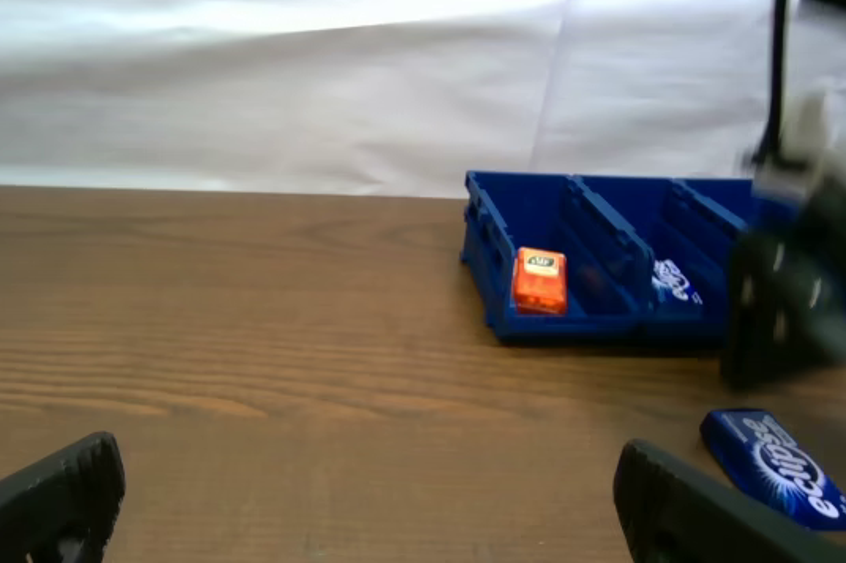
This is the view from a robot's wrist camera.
1. Is a leftward move in the image the correct choice for getting from the blue gum pack at pixel <674, 279> to the orange candy at pixel <540, 279>?
Yes.
2. If the arm picks up objects in order from the right of the image to the left, which does it grab first, the orange candy at pixel <540, 279> or the blue gum pack at pixel <674, 279>?
The blue gum pack.
